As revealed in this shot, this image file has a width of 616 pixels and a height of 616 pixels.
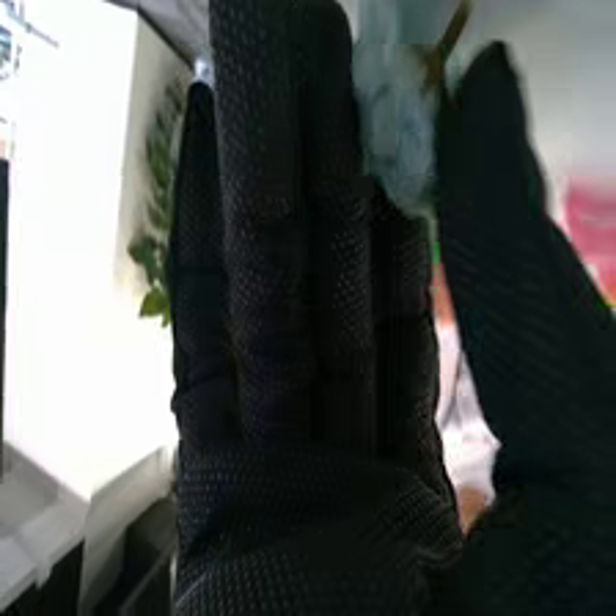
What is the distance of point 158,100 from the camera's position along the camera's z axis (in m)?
2.626

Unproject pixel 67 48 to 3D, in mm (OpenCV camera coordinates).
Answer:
(-1890, -1125, 2393)

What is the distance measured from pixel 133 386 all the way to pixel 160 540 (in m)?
0.880

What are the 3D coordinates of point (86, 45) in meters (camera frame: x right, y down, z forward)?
(-1.731, -1.131, 2.379)

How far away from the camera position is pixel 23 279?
2510 mm

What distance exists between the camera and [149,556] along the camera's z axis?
9.490ft

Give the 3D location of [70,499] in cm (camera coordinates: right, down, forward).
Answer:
(-199.2, 90.2, 254.9)

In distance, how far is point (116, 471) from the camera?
108.71 inches

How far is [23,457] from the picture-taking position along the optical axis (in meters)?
2.576

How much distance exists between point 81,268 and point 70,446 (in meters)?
0.842

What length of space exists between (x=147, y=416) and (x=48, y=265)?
1.104m

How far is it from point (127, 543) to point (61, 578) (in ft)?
2.141

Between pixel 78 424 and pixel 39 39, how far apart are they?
5.563 ft

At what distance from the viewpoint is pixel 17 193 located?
2.474 m

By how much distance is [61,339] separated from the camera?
2508 mm

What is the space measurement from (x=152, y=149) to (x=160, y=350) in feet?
3.655

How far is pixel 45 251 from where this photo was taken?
2486mm

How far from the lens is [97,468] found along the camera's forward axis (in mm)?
2549
